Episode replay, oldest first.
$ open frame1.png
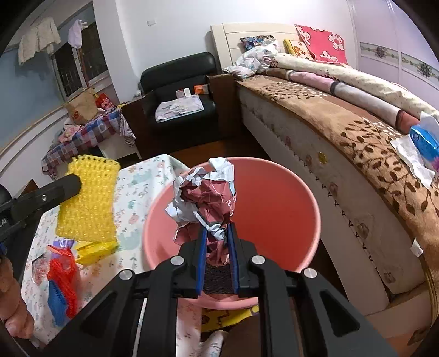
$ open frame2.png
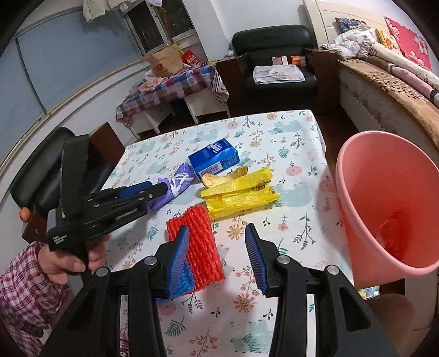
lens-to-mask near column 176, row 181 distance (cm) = 26
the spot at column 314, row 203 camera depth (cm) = 18
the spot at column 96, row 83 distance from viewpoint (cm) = 121
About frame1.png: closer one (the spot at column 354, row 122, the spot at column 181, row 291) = spot at column 181, row 291
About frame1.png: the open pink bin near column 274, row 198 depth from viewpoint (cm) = 26
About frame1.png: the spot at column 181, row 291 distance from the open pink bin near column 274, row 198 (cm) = 22
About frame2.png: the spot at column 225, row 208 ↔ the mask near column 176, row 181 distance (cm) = 10
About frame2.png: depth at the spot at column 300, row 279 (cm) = 6
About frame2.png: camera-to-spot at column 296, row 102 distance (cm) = 104
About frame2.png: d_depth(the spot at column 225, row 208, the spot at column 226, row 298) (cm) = 6
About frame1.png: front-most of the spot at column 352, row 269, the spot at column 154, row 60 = spot at column 352, row 269
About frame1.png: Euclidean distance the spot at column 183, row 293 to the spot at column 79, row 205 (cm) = 11
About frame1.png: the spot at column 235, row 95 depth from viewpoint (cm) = 113
